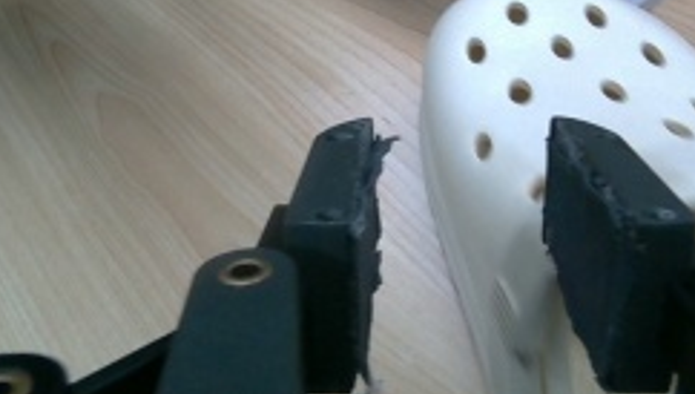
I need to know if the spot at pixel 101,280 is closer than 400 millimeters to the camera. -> yes
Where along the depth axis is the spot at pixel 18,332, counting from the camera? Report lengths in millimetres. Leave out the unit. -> 267
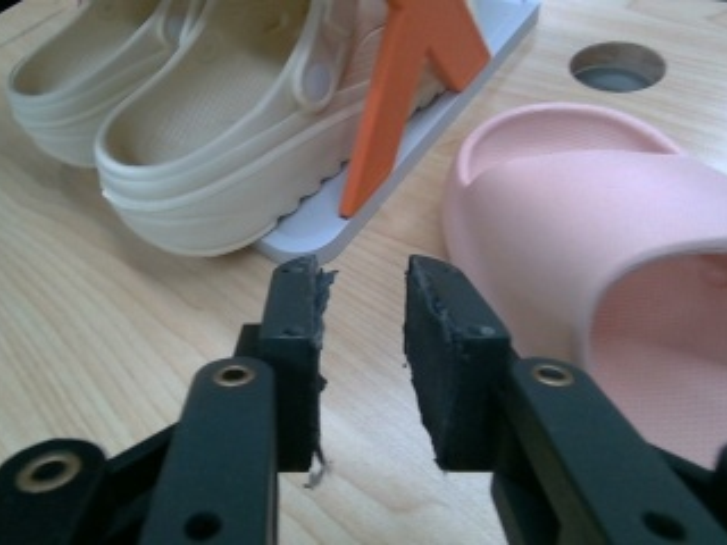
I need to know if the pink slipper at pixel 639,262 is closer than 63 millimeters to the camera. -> no
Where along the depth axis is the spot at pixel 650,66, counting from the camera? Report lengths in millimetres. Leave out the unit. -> 304
